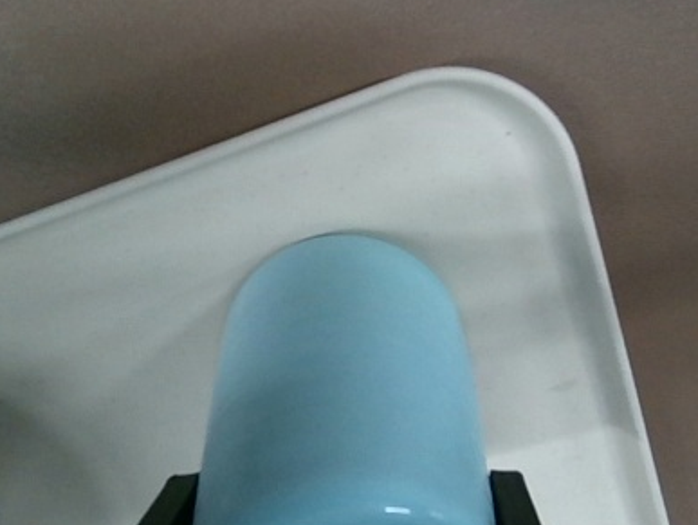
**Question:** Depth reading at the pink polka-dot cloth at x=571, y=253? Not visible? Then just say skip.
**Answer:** skip

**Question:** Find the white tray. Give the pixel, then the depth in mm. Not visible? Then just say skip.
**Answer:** x=532, y=193, 186 millimeters

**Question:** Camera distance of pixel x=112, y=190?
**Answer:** 183 millimeters

